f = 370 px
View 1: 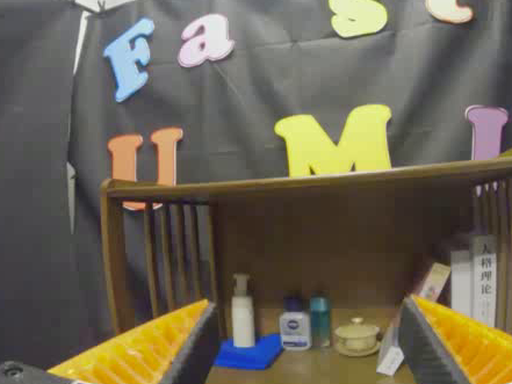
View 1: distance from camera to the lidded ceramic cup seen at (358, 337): 24.2 inches
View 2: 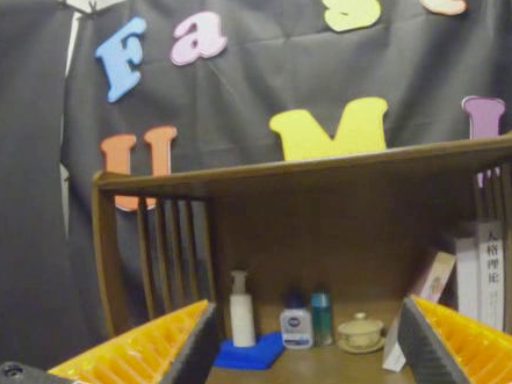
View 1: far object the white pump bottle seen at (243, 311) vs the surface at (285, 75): The surface at (285, 75)
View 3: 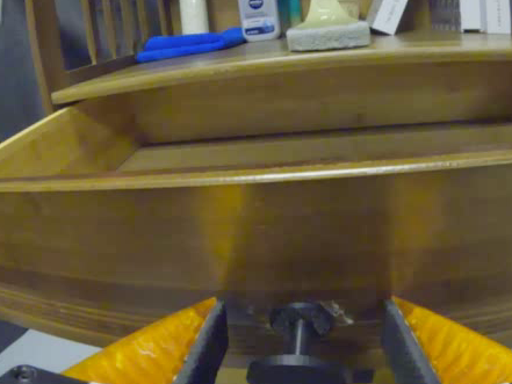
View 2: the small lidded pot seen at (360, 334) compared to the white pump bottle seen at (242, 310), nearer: The small lidded pot
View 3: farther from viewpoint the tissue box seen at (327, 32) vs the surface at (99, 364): The tissue box seen at (327, 32)
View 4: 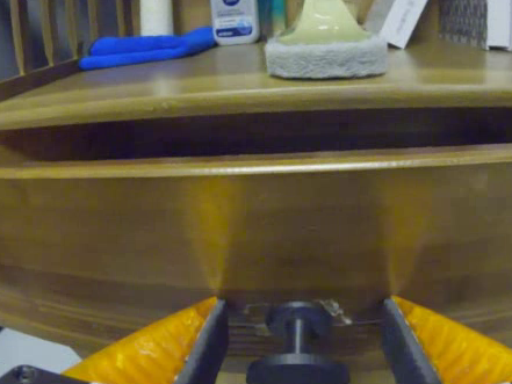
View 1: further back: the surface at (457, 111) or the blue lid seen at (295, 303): The surface at (457, 111)
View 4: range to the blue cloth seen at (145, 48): 14.9 inches
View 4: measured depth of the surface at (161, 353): 4.4 inches
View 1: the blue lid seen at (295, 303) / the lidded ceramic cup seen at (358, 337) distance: 5.8 inches
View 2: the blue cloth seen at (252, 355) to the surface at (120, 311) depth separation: 5.9 inches
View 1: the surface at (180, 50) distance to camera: 50.7 inches
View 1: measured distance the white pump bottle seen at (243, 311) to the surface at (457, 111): 33.0 inches
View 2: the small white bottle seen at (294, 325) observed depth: 26.6 inches
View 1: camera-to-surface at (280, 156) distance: 43.6 inches
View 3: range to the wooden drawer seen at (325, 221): 4.7 inches
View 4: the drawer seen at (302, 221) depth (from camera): 4.9 inches
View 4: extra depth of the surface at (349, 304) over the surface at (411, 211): 1.1 inches
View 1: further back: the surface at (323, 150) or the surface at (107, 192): The surface at (323, 150)
